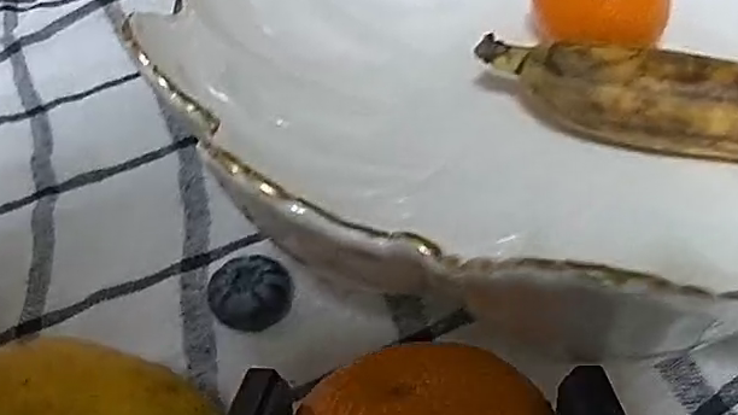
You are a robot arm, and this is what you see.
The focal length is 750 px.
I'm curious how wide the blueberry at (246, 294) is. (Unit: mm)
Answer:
23 mm
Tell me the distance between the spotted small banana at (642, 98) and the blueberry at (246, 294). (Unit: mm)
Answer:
115 mm
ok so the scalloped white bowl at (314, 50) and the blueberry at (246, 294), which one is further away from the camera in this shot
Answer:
The scalloped white bowl
